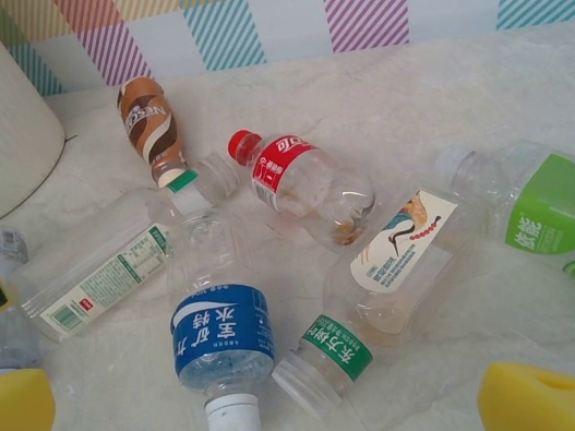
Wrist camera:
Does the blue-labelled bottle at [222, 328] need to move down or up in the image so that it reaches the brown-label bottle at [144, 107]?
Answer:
up
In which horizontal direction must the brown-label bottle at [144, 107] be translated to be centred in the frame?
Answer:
right
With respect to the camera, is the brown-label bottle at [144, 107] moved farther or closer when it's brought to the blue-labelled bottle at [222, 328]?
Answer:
closer
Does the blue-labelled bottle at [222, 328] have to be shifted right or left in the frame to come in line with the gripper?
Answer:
right
